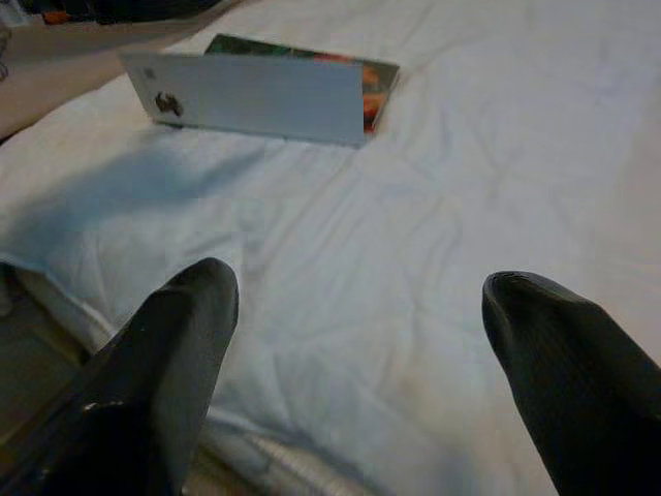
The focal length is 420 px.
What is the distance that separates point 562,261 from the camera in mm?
242

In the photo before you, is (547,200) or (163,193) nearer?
(547,200)

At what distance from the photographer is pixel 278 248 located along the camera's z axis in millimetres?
284

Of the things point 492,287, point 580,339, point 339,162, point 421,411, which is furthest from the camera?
point 339,162

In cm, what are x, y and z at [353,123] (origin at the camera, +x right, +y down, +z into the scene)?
(2.0, -9.5, 32.6)

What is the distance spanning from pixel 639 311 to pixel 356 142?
219mm

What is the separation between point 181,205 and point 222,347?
0.26 meters

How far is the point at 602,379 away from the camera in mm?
63

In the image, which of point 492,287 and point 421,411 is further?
point 421,411

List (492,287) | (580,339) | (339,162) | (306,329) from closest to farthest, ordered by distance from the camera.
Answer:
1. (580,339)
2. (492,287)
3. (306,329)
4. (339,162)

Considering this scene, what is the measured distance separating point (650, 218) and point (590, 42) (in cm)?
25.4

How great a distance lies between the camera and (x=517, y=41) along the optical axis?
0.43m

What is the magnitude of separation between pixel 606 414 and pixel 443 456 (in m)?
0.16

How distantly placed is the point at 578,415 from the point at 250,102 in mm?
325

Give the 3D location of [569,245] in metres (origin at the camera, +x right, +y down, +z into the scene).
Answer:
(0.145, 0.001, 0.249)

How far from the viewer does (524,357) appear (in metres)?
0.08

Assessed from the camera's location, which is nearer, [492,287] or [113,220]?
[492,287]

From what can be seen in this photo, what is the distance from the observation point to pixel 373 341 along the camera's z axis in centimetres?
23.6

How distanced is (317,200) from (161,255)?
122 millimetres

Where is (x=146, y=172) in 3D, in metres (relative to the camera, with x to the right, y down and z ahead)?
(-0.156, -0.062, 0.356)

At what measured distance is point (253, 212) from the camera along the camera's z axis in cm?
30.9

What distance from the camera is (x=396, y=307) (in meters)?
0.24

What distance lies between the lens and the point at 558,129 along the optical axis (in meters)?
0.32
